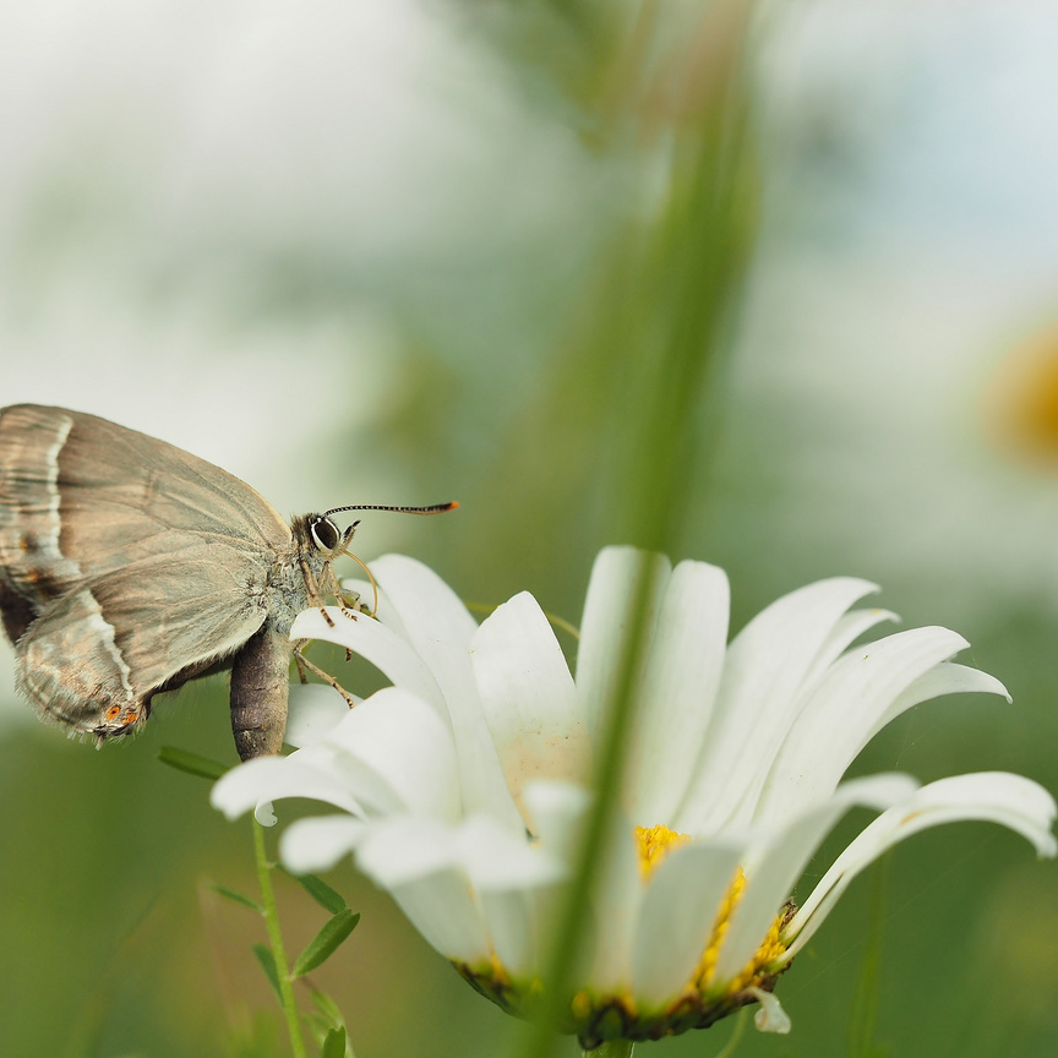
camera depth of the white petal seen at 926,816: 0.089m
